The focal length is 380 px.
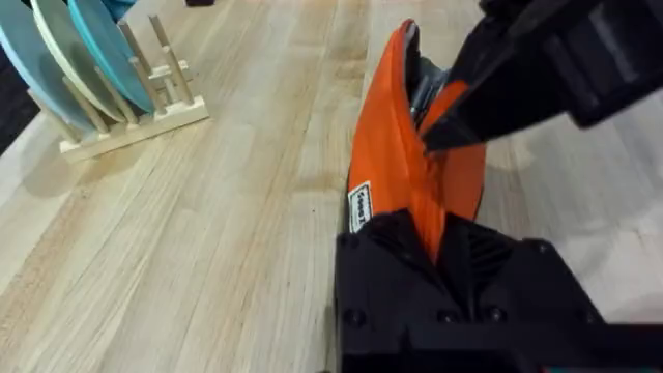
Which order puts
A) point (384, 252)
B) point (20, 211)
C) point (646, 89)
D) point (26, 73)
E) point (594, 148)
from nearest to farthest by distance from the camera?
point (646, 89)
point (384, 252)
point (26, 73)
point (20, 211)
point (594, 148)

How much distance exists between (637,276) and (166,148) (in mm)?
374

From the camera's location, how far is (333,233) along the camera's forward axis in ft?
0.916

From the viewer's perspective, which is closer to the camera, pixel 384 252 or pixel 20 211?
pixel 384 252

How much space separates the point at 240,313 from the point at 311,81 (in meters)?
0.244

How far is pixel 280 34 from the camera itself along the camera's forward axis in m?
0.445

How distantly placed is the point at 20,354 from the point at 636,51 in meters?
0.333

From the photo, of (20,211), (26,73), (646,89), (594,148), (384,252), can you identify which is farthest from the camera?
(594,148)

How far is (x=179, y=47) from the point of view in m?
0.435

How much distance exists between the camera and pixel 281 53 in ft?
1.382

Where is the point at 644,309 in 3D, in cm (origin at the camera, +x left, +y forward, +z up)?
(-20.1, 23.9, -7.6)

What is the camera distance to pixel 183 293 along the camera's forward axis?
0.255 m

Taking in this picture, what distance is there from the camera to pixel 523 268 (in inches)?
5.81

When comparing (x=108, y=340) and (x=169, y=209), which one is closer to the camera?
(x=108, y=340)

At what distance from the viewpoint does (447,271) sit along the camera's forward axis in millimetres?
164

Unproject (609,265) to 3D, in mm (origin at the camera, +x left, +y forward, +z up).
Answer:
(-192, 258, -52)

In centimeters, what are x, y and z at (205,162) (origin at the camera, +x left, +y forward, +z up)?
(10.6, 32.6, 2.4)

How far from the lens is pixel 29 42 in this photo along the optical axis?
0.264m

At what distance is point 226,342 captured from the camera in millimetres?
235

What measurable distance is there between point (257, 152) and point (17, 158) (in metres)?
0.215

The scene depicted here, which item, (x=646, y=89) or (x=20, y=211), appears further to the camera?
(x=20, y=211)

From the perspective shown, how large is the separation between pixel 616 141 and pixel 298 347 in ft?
1.039

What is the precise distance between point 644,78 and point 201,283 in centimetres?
25.1
